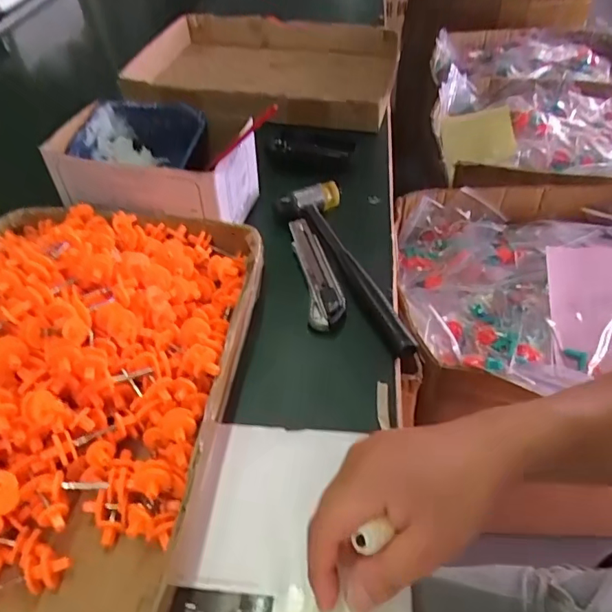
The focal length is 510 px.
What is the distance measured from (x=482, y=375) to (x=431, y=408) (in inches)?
3.28

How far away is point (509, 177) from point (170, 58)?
0.647 metres

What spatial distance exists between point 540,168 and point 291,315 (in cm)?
62.7

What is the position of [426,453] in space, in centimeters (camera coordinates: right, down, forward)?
(7.1, 8.6, 29.7)

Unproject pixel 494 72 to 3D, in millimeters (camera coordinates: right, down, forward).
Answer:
(473, -587, 1275)

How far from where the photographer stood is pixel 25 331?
0.351 meters

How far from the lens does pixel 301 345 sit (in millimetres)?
646

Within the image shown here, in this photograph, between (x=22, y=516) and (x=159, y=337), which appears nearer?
(x=22, y=516)

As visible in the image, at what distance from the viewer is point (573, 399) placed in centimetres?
33.0

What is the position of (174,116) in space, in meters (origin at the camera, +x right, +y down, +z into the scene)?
(-0.144, -0.207, 0.555)

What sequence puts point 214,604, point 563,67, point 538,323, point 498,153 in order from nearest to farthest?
point 214,604 → point 538,323 → point 498,153 → point 563,67

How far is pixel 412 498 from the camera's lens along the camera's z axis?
285 mm

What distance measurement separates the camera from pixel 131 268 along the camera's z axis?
0.400 m

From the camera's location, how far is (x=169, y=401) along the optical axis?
36.2cm

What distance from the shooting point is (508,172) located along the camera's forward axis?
92.1cm

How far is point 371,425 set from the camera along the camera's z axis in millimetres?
683

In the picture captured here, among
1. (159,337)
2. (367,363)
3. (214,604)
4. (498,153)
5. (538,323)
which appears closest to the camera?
(214,604)

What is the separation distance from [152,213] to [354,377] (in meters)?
0.325

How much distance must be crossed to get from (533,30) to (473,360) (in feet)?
3.828

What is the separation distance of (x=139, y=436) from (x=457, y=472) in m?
0.220

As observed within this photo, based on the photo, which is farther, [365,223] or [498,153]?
[498,153]

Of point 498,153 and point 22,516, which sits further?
point 498,153

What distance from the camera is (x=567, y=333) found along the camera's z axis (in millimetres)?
706
